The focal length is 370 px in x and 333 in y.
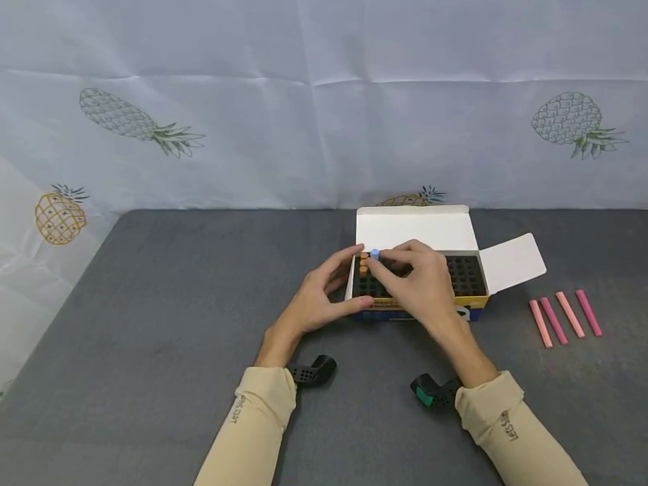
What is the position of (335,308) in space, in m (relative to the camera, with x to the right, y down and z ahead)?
(0.015, 0.093, 0.484)

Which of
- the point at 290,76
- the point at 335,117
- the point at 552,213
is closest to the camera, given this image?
the point at 290,76

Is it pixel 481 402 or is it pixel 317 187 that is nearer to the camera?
pixel 481 402

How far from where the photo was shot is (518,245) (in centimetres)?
45.5

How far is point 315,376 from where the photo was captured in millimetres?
468

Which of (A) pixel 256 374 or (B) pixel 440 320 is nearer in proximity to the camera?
(B) pixel 440 320

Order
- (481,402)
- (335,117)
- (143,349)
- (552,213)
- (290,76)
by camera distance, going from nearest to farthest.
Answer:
(481,402)
(290,76)
(335,117)
(143,349)
(552,213)

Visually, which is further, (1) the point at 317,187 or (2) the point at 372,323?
(1) the point at 317,187

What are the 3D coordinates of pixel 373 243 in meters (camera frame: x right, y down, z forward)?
(0.070, 0.001, 0.525)

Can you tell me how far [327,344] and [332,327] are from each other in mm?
27

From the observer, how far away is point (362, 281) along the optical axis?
51.1 centimetres

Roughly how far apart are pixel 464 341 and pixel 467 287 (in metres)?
0.11

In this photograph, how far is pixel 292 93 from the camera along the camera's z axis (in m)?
0.47

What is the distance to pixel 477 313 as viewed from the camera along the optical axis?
50.1 cm

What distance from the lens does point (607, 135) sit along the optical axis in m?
0.48

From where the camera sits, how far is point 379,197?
63.7 centimetres

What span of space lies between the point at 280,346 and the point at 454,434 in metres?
0.23

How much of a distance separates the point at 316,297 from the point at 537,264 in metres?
0.28

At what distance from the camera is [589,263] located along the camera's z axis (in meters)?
0.54

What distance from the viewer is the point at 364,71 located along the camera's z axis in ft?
1.43

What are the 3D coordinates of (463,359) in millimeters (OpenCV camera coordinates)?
(148, 137, 387)

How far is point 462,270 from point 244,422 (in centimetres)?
32.9

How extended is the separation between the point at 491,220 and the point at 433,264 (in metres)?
0.31
